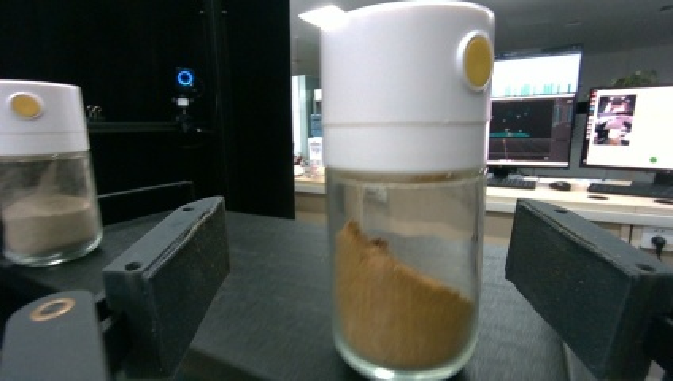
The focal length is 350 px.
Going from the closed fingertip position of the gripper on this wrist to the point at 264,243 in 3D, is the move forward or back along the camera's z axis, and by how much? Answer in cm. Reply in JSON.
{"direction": "forward", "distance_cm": 15.8}

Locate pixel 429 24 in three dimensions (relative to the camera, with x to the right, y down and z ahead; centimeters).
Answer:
(2.6, -4.7, 9.7)

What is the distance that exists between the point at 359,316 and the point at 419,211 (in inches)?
1.64

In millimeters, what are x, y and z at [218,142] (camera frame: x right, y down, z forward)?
(-469, -192, 1375)

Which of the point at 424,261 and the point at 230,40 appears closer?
the point at 424,261

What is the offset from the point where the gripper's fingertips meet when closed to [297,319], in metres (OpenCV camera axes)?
(-0.027, 0.056, 0.053)

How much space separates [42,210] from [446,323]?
250 millimetres

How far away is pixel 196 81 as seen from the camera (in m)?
1.313

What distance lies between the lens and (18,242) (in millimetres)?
221

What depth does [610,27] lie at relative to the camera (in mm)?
3371

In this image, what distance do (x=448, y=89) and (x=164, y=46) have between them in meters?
1.469

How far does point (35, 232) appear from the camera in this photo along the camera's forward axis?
0.220 meters

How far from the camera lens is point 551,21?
3.497m

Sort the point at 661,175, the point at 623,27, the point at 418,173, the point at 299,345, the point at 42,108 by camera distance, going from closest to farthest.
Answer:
the point at 418,173
the point at 299,345
the point at 42,108
the point at 661,175
the point at 623,27

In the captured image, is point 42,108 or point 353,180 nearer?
point 353,180

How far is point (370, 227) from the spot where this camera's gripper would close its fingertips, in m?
0.006

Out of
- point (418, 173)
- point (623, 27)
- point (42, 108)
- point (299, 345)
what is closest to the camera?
point (418, 173)

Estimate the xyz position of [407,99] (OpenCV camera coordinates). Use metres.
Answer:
(0.021, -0.027, 0.101)

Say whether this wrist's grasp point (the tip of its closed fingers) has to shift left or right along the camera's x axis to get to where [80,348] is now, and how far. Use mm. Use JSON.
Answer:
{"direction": "left", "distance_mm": 45}

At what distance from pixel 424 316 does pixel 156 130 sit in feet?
4.407

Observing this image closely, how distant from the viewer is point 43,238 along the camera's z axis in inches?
8.75

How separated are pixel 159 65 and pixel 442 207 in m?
1.468

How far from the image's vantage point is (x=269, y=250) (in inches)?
10.13

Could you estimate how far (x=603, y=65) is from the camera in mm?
3564

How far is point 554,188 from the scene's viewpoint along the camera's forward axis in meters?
1.363

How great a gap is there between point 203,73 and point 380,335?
141.7cm

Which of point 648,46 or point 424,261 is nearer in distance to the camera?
point 424,261
